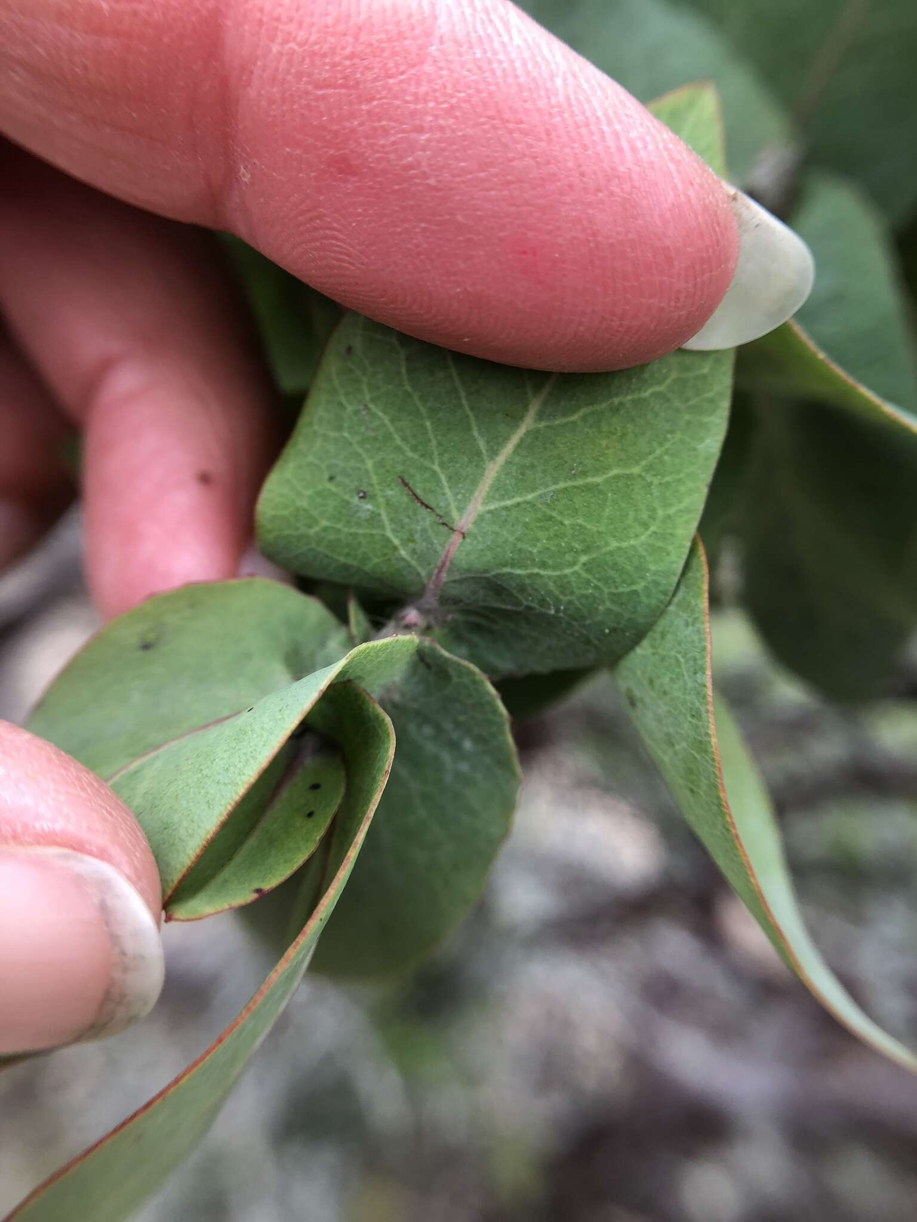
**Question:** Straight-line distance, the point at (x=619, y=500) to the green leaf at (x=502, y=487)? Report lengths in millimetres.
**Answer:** 8 millimeters

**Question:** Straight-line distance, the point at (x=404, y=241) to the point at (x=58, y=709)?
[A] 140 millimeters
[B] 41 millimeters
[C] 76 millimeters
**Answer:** [B]

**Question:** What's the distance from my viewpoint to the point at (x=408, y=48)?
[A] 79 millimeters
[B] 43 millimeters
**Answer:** [A]

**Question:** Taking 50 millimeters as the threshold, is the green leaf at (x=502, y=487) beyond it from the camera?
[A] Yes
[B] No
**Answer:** [A]

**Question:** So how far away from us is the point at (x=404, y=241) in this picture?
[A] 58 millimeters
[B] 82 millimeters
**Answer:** [B]

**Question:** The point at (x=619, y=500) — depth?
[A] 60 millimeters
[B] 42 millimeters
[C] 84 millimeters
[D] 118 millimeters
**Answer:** [C]

